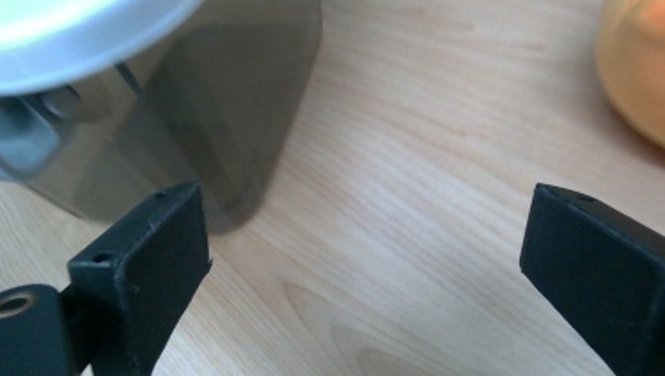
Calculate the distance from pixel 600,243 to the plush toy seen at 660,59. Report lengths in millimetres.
131
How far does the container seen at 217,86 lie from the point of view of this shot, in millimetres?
159
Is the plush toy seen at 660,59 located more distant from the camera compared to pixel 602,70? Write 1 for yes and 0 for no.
0
